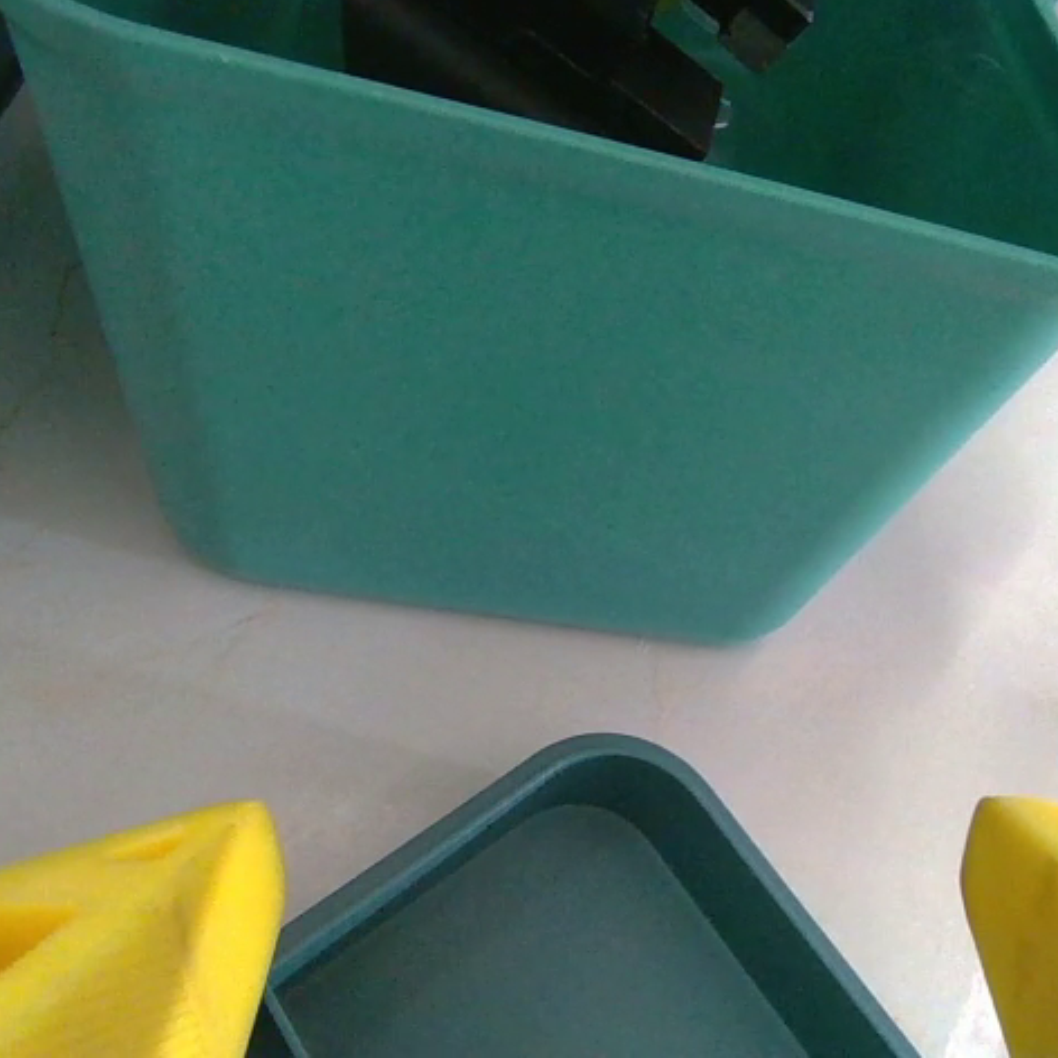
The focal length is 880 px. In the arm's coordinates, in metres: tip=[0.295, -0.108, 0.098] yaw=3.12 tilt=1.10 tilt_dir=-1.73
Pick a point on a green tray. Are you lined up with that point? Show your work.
Green tray: at (608, 756)
Where the gripper would land if it went straight down: (508, 973)
Gap right in the picture ≈ 0.012 m
Gap up in the picture ≈ 0.031 m
Picture right, in the arm's axes = (cos(yaw), sin(yaw)) = (cos(3.12), sin(3.12)) = (-1.000, 0.022)
Picture up, in the arm's axes = (-sin(yaw), cos(yaw)) = (-0.022, -1.000)
Move = gap right × picture right + gap up × picture up = 0.012 × (-1.000, 0.022) + 0.031 × (-0.022, -1.000) = (-0.013, -0.031) m
Target = tip + move = (0.295, -0.108) + (-0.013, -0.031) = (0.282, -0.139) m
Distance to move = √((-0.013)² + (-0.031)²) = 0.034 m
Lined up (within 0.02 m)? 0.034 ≥ 0.02, so no
